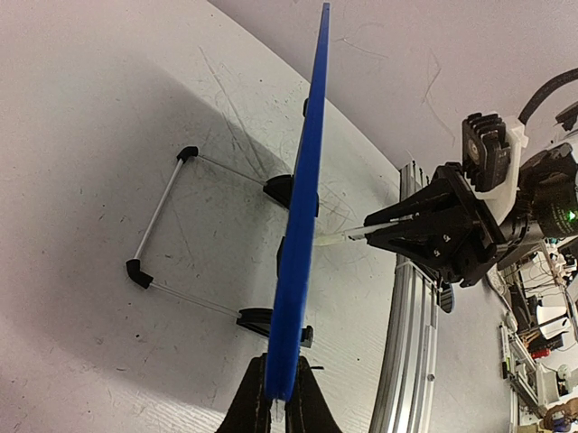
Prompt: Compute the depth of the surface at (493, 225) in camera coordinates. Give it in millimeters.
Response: ~204 mm

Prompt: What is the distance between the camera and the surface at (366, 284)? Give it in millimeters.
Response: ~389 mm

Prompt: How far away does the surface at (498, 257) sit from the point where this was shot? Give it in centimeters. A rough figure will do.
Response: ~20 cm

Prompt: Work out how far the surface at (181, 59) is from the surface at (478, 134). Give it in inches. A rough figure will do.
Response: ~15 in

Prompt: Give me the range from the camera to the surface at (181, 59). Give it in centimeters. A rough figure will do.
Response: ~38 cm

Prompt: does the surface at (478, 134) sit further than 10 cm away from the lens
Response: yes

